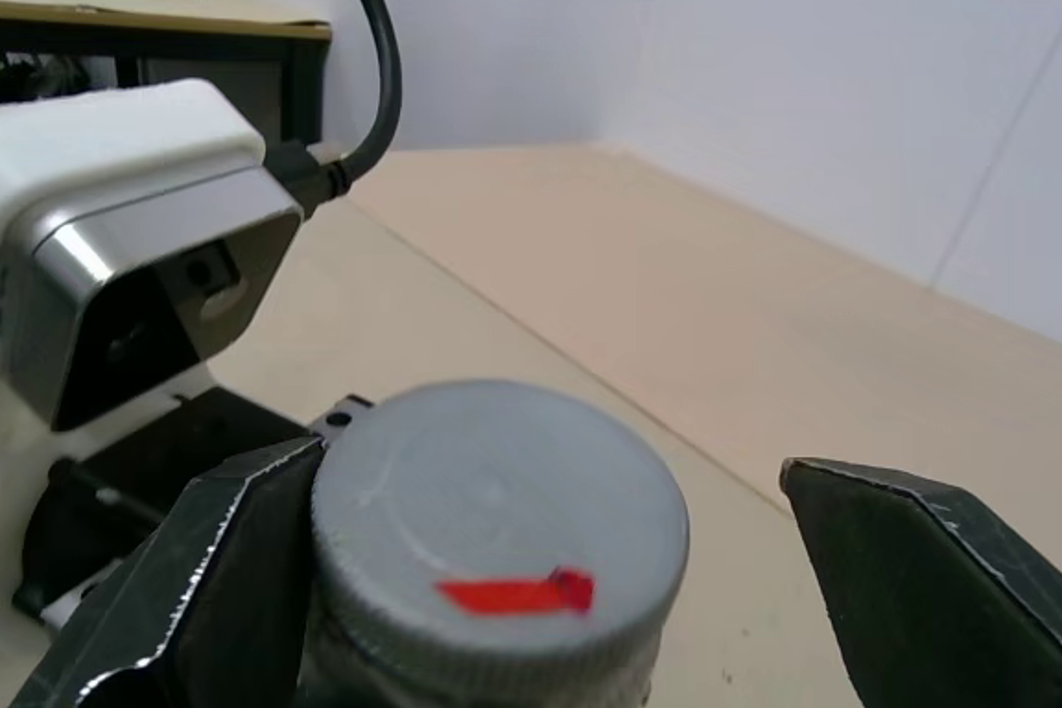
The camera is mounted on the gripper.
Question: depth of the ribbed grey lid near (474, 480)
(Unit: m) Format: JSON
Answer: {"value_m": 0.089}

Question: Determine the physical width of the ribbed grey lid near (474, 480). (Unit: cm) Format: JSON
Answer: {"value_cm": 4.2}

